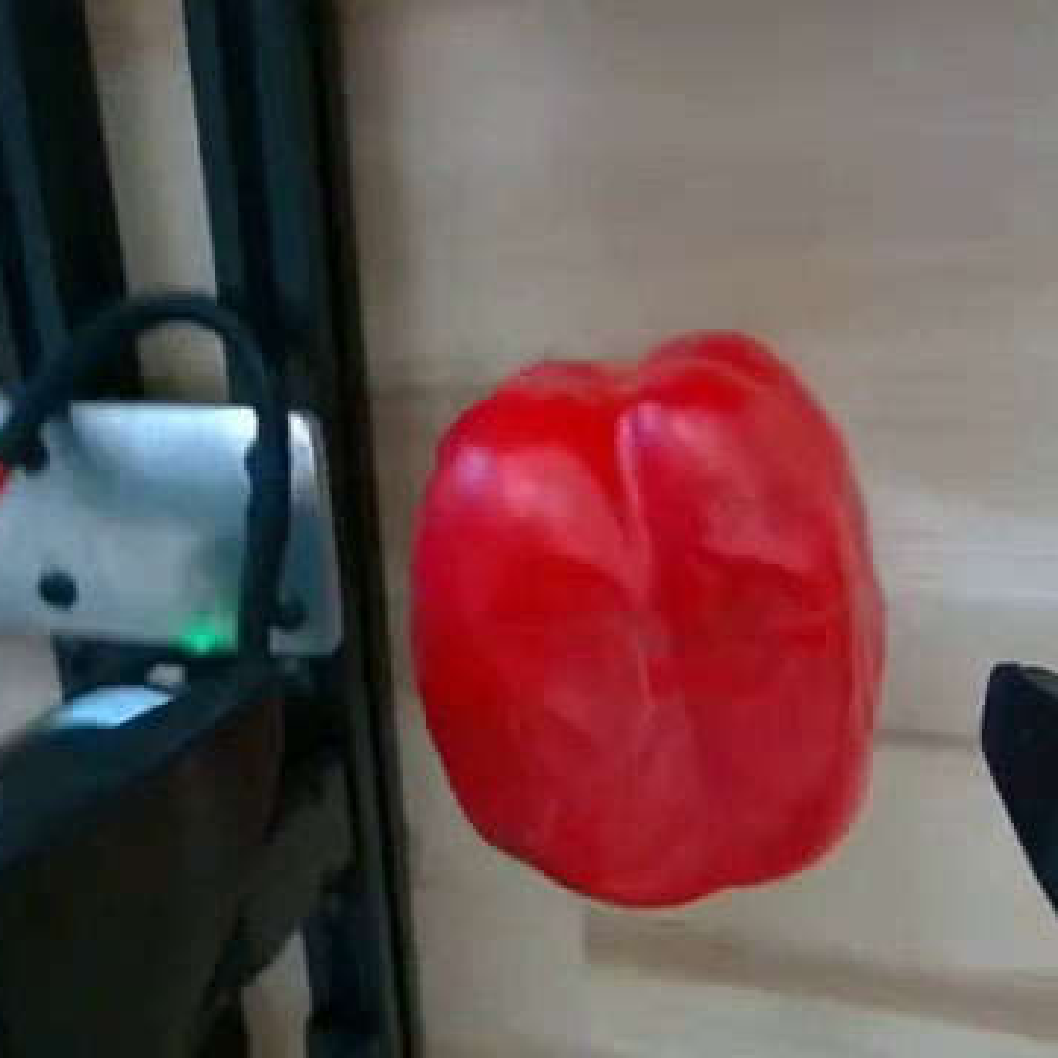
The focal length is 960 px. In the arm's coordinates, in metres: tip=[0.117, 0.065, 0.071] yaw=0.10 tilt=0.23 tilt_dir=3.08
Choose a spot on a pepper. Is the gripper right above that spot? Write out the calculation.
Pepper: at (650, 612)
Where the gripper would land: (663, 626)
Offset right in the picture ≈ -0.002 m
Offset up in the picture ≈ 0.002 m
Picture right, in the arm's axes = (cos(yaw), sin(yaw)) = (cos(0.10), sin(0.10)) = (0.995, 0.100)
Picture up, in the arm's axes = (-sin(yaw), cos(yaw)) = (-0.100, 0.995)
Move = offset right × picture right + offset up × picture up = -0.002 × (0.995, 0.100) + 0.002 × (-0.100, 0.995) = (-0.002, 0.002) m
New position = tip + move = (0.117, 0.065) + (-0.002, 0.002) = (0.115, 0.067) m
Distance to move = √((-0.002)² + 0.002²) = 0.003 m
Lined up (within 0.02 m)? 0.003 < 0.02, so yes
